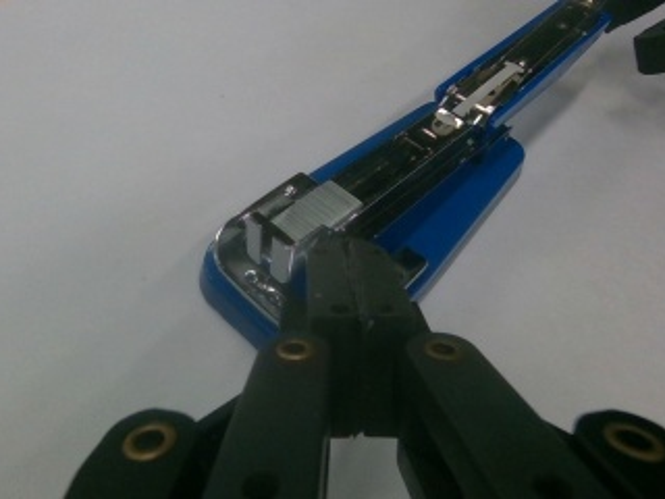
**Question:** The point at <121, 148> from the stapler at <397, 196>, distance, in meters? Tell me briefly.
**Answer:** About 0.111 m.

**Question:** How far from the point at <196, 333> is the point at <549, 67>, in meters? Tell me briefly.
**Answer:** 0.170 m or so.

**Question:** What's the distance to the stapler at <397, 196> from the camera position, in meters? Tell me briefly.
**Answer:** Depth: 0.136 m.

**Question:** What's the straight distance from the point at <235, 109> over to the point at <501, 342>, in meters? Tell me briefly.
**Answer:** They're about 0.141 m apart.

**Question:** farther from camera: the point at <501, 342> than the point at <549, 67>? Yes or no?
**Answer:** No.

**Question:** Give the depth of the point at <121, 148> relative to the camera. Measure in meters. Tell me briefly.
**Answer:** I'd say 0.171 m.

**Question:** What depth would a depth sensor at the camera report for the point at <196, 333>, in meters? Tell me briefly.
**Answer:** It's about 0.128 m away.

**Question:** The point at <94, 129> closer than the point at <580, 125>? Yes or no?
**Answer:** Yes.

